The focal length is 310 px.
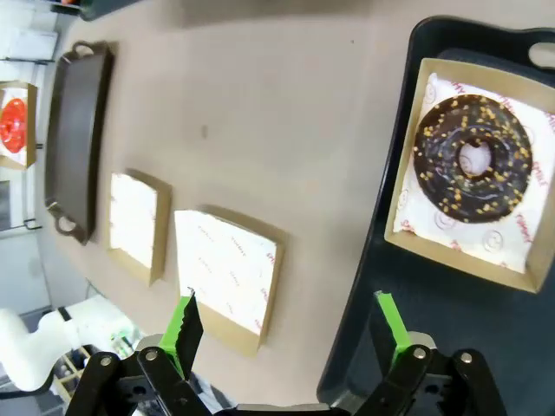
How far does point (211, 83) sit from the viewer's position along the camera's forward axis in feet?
1.144

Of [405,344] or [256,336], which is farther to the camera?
[256,336]

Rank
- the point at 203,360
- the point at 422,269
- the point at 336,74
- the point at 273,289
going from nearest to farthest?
the point at 422,269
the point at 336,74
the point at 273,289
the point at 203,360

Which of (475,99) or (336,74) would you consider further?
(336,74)

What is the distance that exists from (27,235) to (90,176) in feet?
12.847

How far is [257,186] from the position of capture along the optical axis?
1.089 feet

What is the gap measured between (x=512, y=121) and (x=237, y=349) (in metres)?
0.368

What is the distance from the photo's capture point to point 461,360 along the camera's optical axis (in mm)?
85

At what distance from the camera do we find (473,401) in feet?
0.217

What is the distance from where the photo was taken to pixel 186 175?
0.386 metres

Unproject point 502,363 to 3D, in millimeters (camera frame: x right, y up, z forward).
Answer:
(206, -136, 214)

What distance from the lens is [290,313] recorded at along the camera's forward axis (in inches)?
13.05

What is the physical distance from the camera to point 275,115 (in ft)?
1.018

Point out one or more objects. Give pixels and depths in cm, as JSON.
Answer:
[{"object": "chocolate donut", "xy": [473, 159], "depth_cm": 19.0}, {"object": "lined box", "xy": [230, 273], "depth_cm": 36.6}]

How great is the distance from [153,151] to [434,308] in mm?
397

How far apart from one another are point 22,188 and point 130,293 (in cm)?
393.9

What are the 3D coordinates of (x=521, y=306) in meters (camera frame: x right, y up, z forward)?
(0.208, -0.077, 0.204)

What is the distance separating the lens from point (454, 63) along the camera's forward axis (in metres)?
0.186
